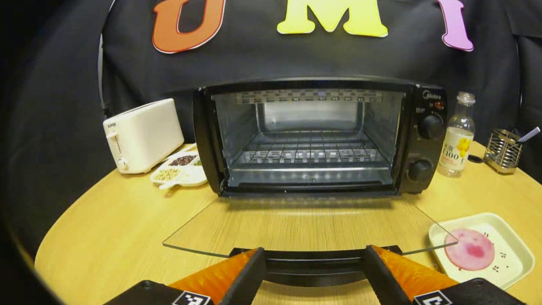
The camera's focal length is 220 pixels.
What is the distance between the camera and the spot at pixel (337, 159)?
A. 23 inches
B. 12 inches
B. 12 inches
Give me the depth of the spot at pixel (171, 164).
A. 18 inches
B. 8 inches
A. 18 inches
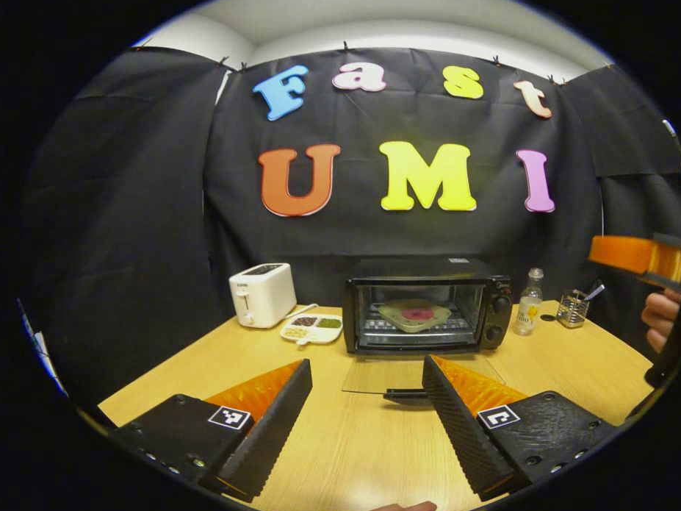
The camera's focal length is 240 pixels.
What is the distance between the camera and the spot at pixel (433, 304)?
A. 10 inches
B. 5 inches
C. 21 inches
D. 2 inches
C. 21 inches
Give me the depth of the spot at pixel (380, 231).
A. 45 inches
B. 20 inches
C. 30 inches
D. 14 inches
C. 30 inches
